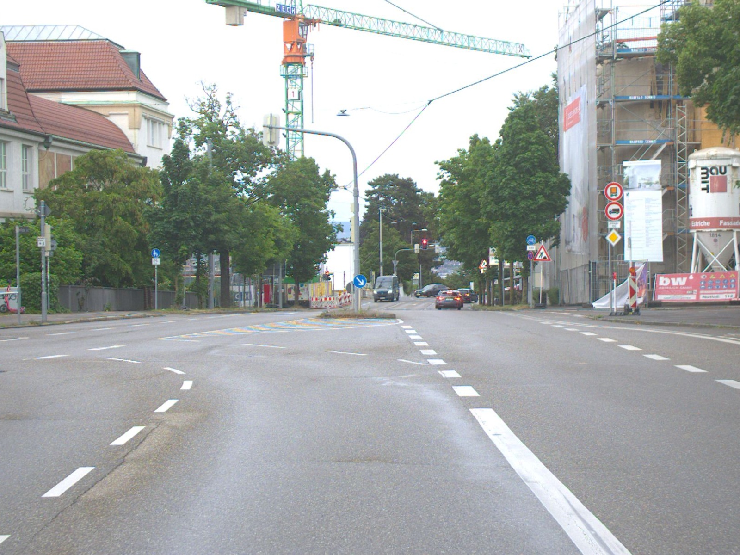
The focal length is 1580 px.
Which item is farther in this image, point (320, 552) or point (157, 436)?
point (157, 436)

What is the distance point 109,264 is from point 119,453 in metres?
62.5

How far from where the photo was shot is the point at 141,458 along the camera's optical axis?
1247cm

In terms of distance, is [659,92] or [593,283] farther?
[593,283]

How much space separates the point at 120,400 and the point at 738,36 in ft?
113

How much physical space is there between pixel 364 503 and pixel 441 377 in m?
11.3

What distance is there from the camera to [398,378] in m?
21.0

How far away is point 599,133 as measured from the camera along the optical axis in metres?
74.1

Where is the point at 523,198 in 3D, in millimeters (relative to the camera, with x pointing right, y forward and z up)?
(7008, 72398, 3571)

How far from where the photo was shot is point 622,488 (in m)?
10.9

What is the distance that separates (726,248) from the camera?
6684cm

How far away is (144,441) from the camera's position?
13689 mm

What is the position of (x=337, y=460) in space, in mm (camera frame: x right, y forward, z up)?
(-253, 12254, -1408)

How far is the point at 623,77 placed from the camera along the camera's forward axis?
7348cm

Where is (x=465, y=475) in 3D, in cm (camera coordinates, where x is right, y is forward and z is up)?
(69, 1151, -143)

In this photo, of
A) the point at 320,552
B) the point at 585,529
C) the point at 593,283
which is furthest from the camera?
the point at 593,283

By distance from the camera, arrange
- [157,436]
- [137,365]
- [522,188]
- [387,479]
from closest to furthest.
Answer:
[387,479] < [157,436] < [137,365] < [522,188]

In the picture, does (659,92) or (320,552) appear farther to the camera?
(659,92)

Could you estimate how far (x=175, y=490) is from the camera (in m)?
10.8

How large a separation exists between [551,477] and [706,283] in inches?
2212

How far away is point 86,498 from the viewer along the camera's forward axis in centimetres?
1051

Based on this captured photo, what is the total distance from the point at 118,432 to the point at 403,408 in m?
3.46

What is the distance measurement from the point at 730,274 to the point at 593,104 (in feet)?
48.0
